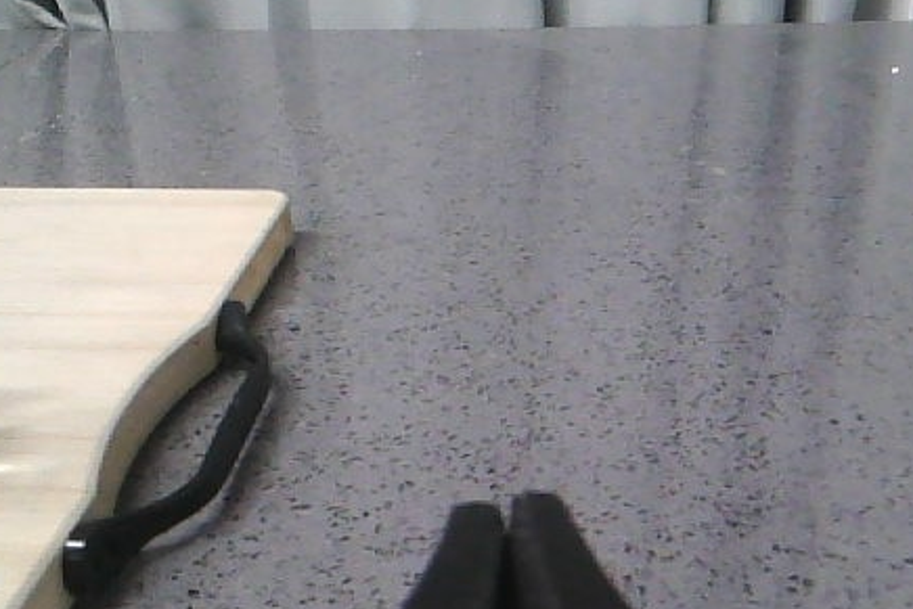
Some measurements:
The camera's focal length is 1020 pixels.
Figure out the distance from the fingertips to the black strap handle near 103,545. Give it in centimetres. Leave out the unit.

12.9

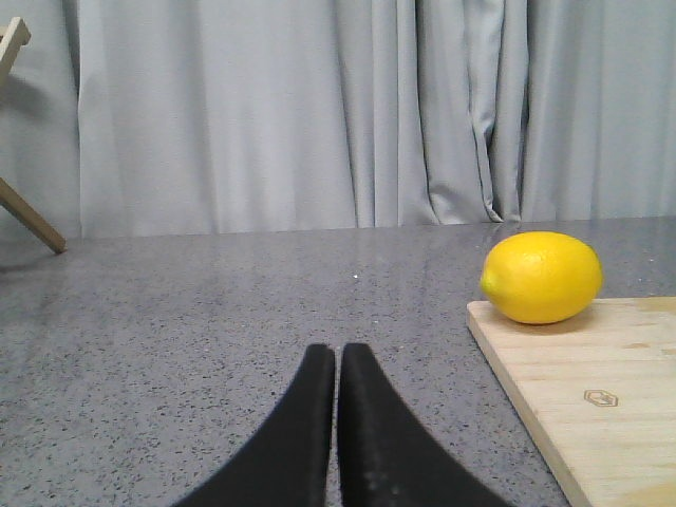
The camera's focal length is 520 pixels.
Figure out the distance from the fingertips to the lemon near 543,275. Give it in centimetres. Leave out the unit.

26.1

